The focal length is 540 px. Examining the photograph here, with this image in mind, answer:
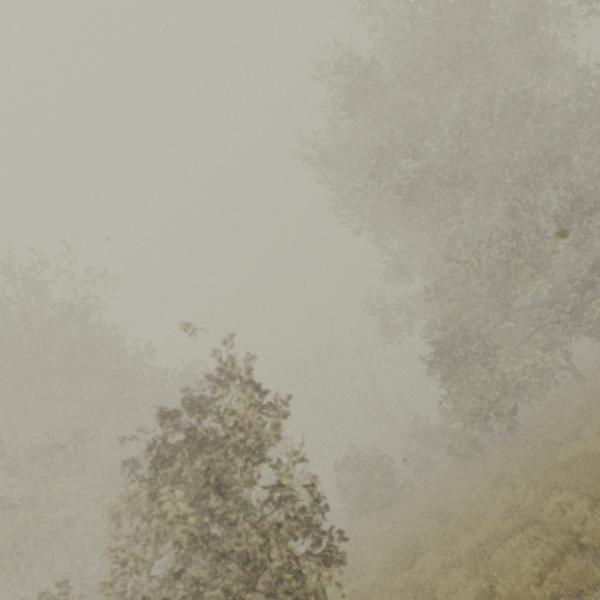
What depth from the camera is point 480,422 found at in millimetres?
23184

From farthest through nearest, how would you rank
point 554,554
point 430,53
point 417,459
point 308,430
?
point 308,430
point 417,459
point 430,53
point 554,554

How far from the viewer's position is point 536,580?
6.65 meters

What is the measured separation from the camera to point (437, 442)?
31830 millimetres

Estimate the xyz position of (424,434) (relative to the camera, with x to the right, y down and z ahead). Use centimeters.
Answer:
(758, 806, 3137)

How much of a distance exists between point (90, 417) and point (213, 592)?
15963 millimetres

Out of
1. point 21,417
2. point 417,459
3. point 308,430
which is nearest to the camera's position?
point 21,417

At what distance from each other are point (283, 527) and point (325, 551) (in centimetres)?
120

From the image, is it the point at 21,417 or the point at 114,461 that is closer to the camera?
the point at 21,417

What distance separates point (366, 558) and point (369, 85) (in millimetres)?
15708

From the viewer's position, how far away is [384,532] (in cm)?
1955

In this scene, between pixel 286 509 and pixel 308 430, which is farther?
pixel 308 430

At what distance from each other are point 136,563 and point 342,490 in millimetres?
20288

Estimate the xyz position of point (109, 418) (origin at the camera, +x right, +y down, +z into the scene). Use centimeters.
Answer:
(-697, 460, 2214)

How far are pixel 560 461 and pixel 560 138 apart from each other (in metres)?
10.2

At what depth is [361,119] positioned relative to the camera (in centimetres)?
2266

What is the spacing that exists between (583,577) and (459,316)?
13.1m

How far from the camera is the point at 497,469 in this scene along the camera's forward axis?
1786 cm

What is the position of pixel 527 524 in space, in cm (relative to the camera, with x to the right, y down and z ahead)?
(474, 465, 1042)

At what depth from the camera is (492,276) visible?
62.3 ft

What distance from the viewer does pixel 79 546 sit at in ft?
62.5

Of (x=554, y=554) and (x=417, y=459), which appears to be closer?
(x=554, y=554)

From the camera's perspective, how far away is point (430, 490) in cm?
2175
